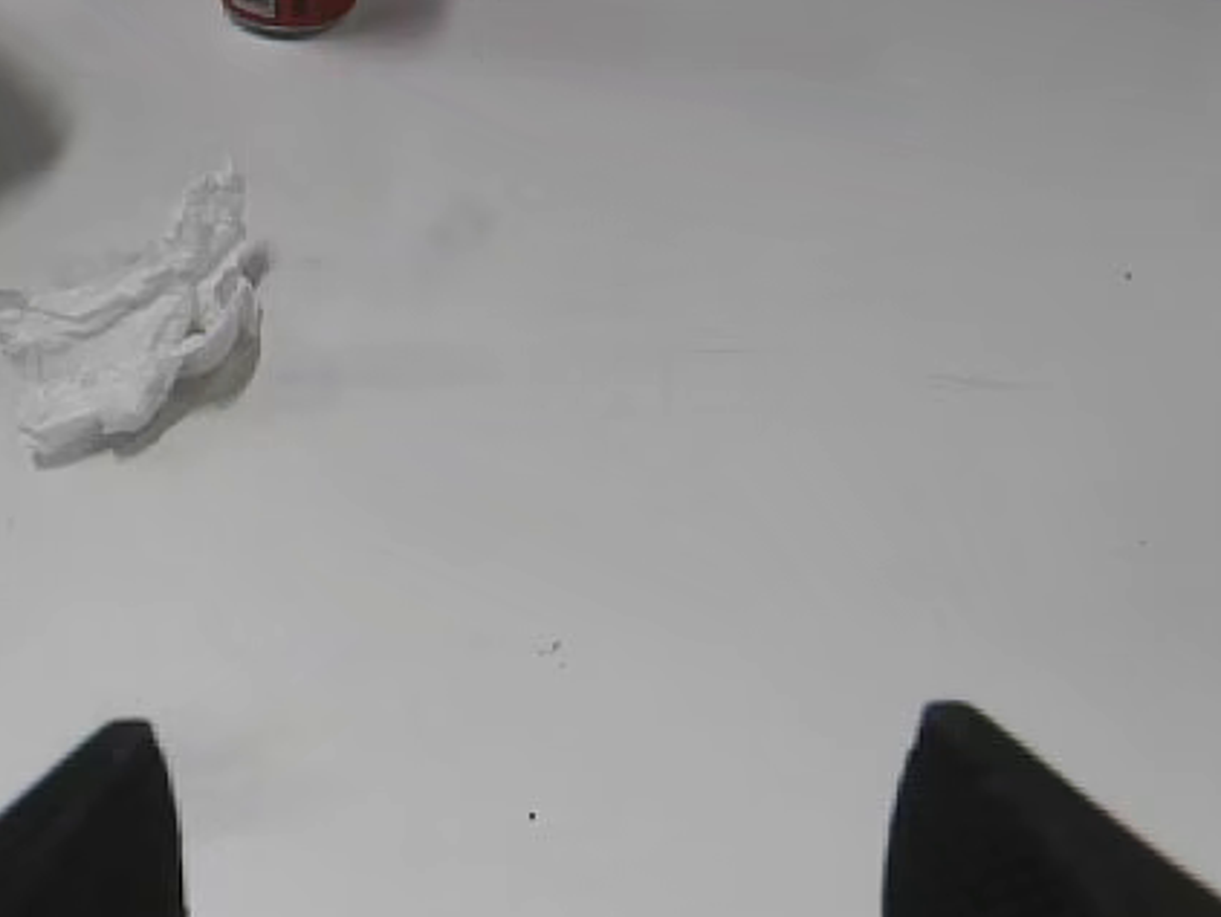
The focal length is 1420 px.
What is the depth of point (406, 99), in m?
0.553
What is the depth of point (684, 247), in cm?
50.9
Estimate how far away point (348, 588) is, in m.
0.400
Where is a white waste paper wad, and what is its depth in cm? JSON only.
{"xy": [105, 342], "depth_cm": 45.4}
